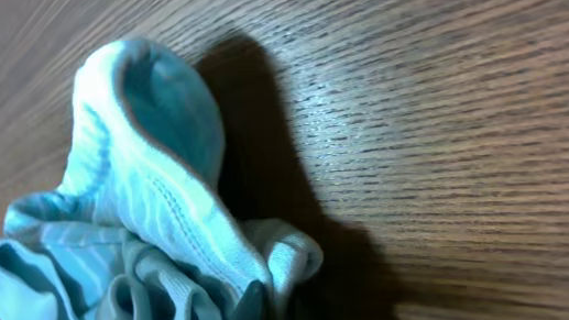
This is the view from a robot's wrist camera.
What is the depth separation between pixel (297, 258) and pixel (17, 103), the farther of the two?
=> The extra depth of pixel (17, 103) over pixel (297, 258) is 13.5cm.
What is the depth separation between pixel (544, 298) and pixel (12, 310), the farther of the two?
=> The extra depth of pixel (12, 310) over pixel (544, 298) is 5.8cm.
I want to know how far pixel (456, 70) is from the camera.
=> The distance between the lens and pixel (456, 70) is 7.0cm.
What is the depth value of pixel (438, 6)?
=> The camera is separated from pixel (438, 6) by 6.9cm.
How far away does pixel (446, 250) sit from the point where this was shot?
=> Measured from the camera, pixel (446, 250) is 7.8cm away.
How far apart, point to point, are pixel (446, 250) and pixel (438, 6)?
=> The Euclidean distance from pixel (446, 250) to pixel (438, 6) measures 5.1cm.
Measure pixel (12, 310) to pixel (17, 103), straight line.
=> The real-world distance between pixel (12, 310) and pixel (17, 103) is approximately 14.5cm.
